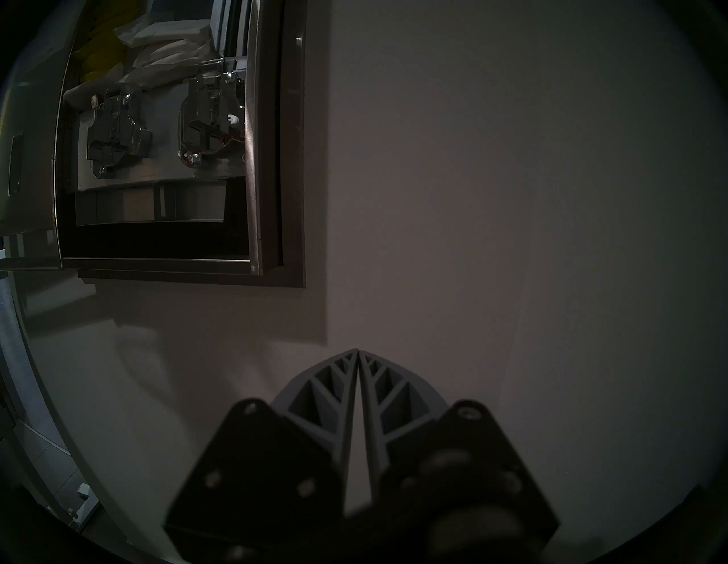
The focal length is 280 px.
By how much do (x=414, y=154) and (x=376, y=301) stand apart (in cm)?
16.2

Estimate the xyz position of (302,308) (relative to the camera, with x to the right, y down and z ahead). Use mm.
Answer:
(-66, 33, 322)

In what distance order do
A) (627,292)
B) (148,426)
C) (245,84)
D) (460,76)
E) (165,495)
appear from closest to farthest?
1. (245,84)
2. (460,76)
3. (627,292)
4. (148,426)
5. (165,495)

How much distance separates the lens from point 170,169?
0.839 feet

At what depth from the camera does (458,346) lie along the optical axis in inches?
12.64

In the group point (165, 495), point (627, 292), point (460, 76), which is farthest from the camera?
point (165, 495)

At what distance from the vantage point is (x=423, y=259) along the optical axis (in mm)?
300

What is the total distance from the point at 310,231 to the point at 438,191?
142mm

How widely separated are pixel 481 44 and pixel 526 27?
0.205 feet

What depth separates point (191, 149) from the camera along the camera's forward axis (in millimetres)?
237

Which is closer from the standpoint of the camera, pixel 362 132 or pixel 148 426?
pixel 362 132

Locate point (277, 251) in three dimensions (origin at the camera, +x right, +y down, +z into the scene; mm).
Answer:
(-87, -31, 294)

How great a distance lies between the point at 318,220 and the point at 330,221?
12 mm

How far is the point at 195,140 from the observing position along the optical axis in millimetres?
233

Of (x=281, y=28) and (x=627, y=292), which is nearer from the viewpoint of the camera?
(x=281, y=28)

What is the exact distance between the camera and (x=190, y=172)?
25.4cm

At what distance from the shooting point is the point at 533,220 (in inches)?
11.05

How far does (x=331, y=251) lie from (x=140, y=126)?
0.24m

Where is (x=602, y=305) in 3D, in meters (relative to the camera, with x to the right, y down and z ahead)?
(0.294, 0.031, 0.294)

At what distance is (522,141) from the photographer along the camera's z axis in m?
0.26

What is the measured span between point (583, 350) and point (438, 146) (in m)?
0.30

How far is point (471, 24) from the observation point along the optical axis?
0.24 metres
